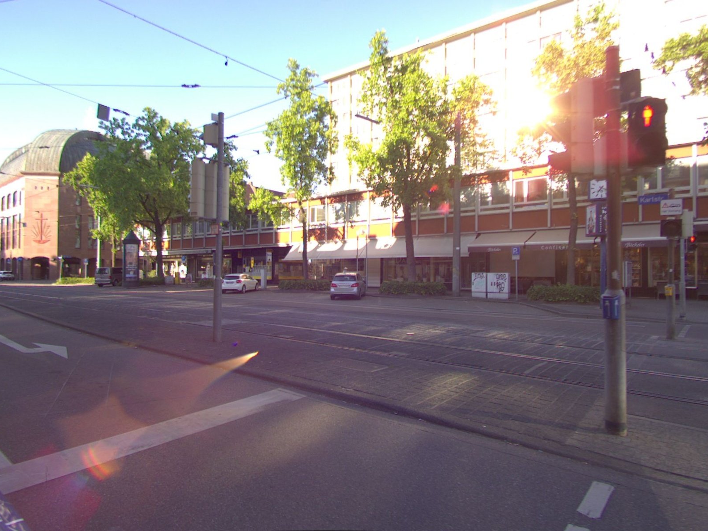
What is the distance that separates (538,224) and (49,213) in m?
69.6

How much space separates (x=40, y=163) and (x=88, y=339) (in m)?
72.5

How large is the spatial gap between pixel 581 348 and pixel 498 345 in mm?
1630

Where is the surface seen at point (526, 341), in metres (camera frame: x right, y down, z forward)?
(3.64, 1.57, 9.56)

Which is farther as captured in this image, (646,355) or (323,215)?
(323,215)

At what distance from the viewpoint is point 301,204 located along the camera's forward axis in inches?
1350

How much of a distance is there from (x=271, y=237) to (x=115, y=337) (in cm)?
3359

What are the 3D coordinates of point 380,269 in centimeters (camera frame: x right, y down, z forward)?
(219, 34, 3719)

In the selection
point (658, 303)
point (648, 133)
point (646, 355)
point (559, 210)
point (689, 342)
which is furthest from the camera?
point (559, 210)

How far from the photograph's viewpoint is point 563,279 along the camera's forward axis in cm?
2760

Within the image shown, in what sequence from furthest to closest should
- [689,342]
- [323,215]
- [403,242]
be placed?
[323,215] > [403,242] > [689,342]

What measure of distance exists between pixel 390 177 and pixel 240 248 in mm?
24181

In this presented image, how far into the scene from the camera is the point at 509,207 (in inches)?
1131

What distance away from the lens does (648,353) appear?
8.46 m

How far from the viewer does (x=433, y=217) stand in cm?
3215

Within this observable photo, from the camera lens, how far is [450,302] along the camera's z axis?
25.6 m

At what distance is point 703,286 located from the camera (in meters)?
24.2

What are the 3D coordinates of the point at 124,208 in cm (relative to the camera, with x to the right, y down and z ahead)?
(-2326, -565, 4343)

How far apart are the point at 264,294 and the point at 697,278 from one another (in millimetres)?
29138

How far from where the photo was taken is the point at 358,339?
384 inches

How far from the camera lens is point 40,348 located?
27.6 feet

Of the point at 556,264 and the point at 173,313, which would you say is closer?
the point at 173,313

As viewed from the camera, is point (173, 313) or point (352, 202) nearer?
point (173, 313)
